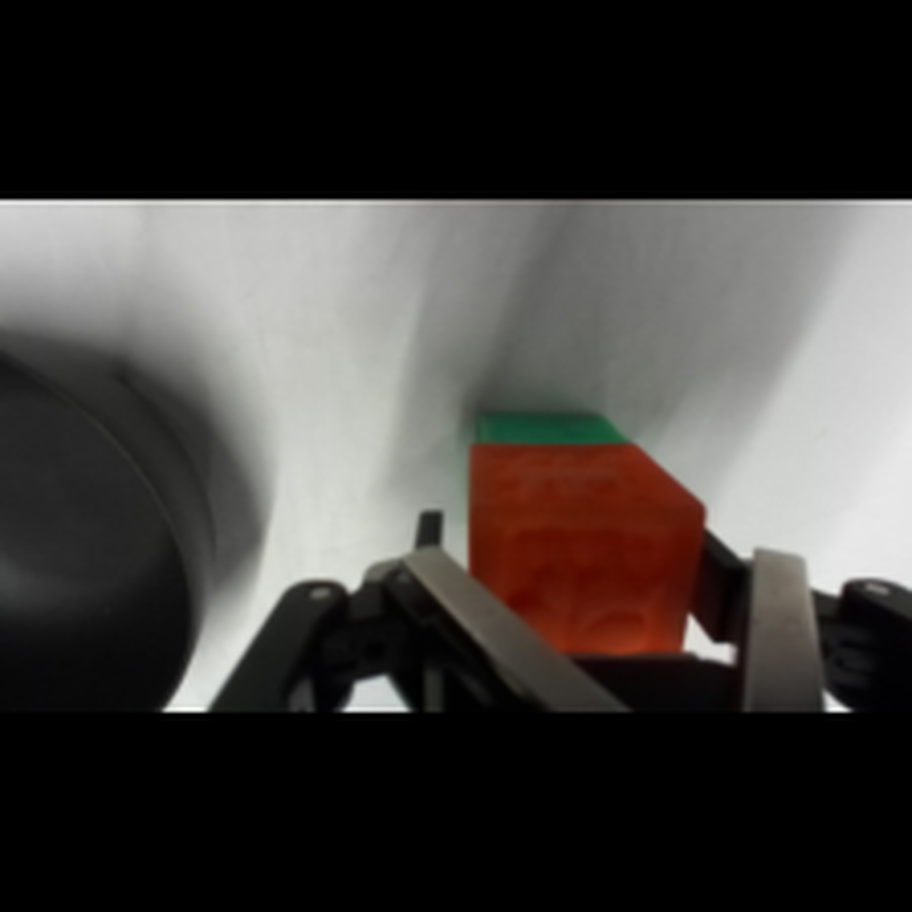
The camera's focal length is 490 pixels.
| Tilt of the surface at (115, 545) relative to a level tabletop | 1 degree |
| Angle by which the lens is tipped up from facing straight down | 18 degrees |
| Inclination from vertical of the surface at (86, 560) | 90 degrees |
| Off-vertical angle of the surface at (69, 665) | 26 degrees |
